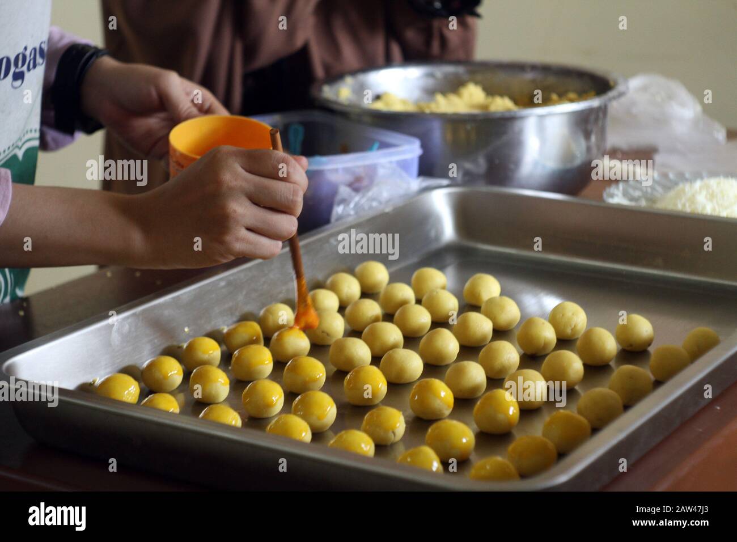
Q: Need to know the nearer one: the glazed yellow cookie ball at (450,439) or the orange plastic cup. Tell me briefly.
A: The glazed yellow cookie ball is closest.
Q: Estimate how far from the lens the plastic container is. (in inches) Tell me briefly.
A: Depth: 42.2 inches.
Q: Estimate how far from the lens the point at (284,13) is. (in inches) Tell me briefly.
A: About 48.4 inches from the camera.
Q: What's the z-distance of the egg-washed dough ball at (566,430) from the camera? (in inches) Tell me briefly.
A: 30.0 inches, roughly.
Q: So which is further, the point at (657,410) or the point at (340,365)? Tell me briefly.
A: The point at (340,365).
